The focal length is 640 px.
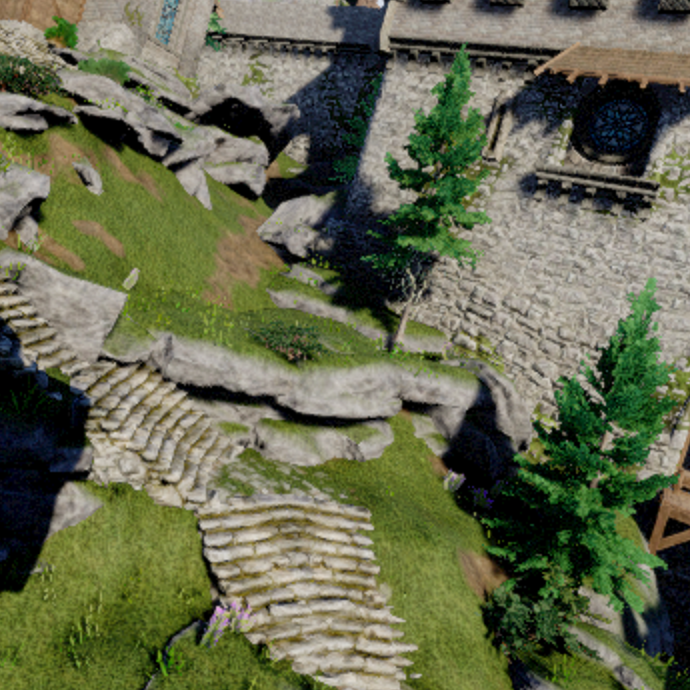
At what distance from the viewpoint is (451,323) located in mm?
25608

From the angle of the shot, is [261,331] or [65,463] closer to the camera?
[65,463]

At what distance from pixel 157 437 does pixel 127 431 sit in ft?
3.68

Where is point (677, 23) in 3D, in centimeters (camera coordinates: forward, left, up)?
(2259, -1152, 1134)

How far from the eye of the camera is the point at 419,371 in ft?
63.2

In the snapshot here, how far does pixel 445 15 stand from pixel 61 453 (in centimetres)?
2332

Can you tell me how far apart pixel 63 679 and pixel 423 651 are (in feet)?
23.0

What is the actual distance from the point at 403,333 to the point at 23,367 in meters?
14.2

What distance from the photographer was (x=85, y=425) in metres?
12.8

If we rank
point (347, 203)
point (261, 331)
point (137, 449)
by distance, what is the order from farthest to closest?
point (347, 203) > point (261, 331) > point (137, 449)

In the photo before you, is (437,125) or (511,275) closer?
(437,125)

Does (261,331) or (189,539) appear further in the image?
(261,331)

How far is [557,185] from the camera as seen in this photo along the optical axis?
24630mm

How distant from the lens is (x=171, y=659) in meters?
10.4

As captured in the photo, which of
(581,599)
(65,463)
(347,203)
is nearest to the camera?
(65,463)

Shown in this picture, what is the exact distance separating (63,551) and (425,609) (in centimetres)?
755

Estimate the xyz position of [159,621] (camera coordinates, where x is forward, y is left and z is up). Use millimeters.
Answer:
(11587, 3356, -4868)

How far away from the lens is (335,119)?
43.1m

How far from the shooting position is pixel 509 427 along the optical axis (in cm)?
2125

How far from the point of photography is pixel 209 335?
55.7 ft

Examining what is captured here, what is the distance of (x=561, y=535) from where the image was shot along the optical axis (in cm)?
1550

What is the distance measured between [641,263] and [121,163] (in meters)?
18.9

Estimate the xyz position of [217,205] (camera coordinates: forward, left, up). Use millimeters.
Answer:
(28078, 5840, 6380)
